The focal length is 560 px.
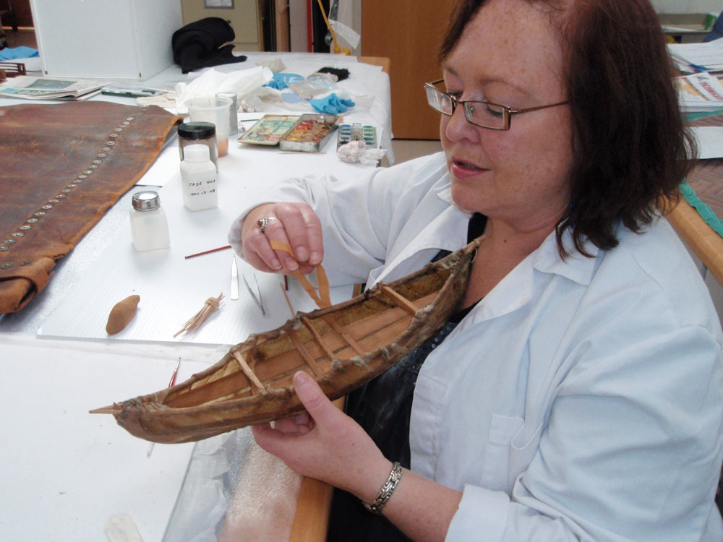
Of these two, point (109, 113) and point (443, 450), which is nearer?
point (443, 450)

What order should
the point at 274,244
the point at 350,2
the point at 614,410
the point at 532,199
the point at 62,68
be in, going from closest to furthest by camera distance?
the point at 614,410
the point at 532,199
the point at 274,244
the point at 62,68
the point at 350,2

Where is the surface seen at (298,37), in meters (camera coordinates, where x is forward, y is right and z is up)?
(6.20, -0.69, 2.58)

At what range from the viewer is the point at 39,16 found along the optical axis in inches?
115

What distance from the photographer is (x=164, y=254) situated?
5.27 ft

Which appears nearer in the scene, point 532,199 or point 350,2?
point 532,199

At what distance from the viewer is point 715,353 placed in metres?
0.86

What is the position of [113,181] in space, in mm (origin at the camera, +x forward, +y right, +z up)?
(2018, -891, 323)

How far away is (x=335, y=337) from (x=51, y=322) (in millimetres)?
664

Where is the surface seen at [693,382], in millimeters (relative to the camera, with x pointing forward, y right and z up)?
(845, 499, -168)

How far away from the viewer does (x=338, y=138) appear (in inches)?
94.8

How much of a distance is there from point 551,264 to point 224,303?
790 mm

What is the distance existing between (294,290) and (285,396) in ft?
1.85

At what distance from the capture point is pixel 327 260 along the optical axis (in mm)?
1592

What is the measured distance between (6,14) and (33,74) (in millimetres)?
6527

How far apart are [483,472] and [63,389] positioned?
82cm

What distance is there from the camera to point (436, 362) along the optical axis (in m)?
1.08

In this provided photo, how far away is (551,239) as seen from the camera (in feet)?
3.51

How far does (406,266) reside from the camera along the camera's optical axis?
1.39m

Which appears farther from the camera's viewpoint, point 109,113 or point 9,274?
point 109,113

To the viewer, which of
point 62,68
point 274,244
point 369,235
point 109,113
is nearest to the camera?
point 274,244

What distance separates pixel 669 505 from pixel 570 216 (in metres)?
0.51

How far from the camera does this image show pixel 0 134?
90.3 inches
